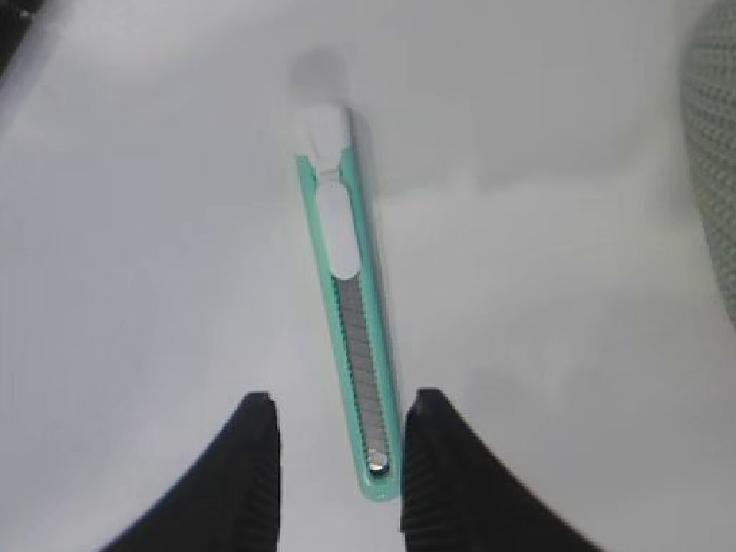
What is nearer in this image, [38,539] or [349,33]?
[349,33]

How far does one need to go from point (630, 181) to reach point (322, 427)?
4.66 inches

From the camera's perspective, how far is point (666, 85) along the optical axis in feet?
0.647

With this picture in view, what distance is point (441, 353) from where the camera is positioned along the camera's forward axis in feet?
0.716

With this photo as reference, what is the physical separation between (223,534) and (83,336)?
14.4 centimetres

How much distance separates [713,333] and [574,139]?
80mm

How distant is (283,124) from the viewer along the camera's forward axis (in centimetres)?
18.9

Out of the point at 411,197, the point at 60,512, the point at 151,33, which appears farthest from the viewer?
the point at 60,512

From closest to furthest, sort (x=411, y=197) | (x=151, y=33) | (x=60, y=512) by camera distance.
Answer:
1. (x=151, y=33)
2. (x=411, y=197)
3. (x=60, y=512)

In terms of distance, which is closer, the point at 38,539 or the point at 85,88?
the point at 85,88

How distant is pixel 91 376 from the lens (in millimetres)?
207

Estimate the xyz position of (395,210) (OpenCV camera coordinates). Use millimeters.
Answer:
(8, -19, 201)

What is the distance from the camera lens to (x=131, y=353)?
20.6 centimetres

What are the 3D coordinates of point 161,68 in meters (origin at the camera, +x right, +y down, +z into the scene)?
(-0.054, -0.054, 0.181)

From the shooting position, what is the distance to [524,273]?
0.212m

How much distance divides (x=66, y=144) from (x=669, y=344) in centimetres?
18.8

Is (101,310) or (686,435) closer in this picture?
(101,310)

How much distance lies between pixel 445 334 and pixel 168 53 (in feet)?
0.368

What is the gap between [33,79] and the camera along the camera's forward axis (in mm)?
178

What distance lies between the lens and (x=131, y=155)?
0.615ft

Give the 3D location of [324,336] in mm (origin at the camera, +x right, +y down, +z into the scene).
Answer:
(-13, 18, 211)

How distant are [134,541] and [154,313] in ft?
0.441

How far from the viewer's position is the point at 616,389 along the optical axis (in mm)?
230
